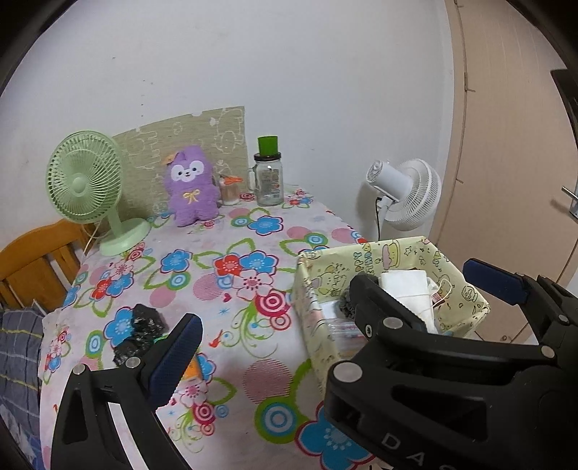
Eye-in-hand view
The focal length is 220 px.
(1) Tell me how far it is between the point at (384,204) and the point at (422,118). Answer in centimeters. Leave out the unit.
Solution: 53.3
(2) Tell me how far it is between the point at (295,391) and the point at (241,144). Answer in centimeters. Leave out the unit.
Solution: 65.5
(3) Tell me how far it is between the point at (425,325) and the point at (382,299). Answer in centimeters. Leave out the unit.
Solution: 2.3
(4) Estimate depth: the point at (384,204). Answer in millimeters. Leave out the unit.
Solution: 764
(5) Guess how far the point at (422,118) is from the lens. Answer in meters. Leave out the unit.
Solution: 0.782
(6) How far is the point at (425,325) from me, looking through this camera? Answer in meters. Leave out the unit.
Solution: 0.067
